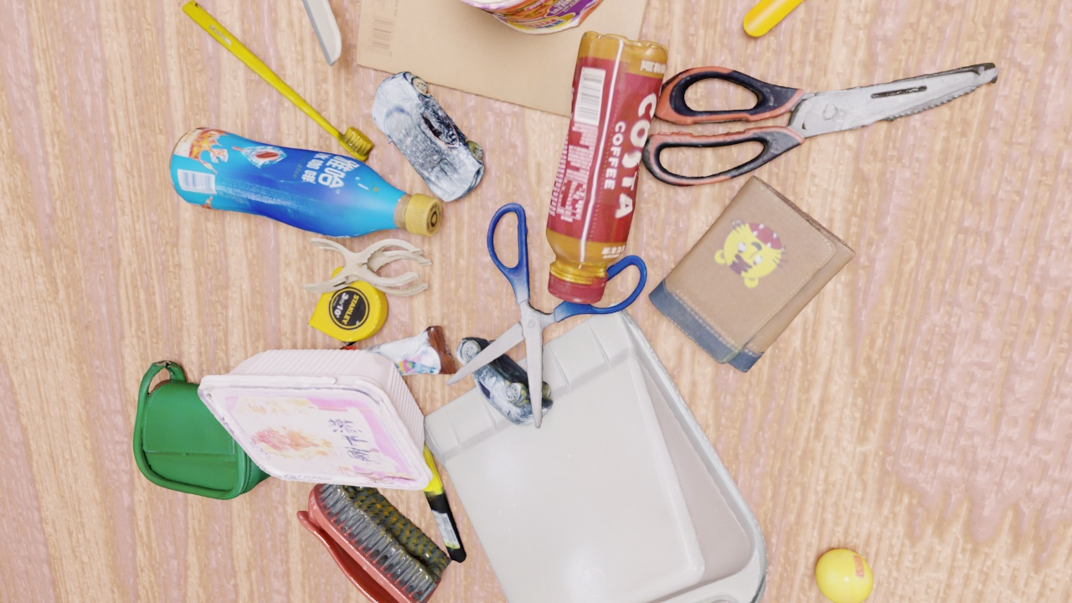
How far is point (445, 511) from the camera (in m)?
0.682
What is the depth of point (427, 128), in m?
0.557
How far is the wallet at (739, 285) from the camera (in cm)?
53.3
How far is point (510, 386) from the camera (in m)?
0.582
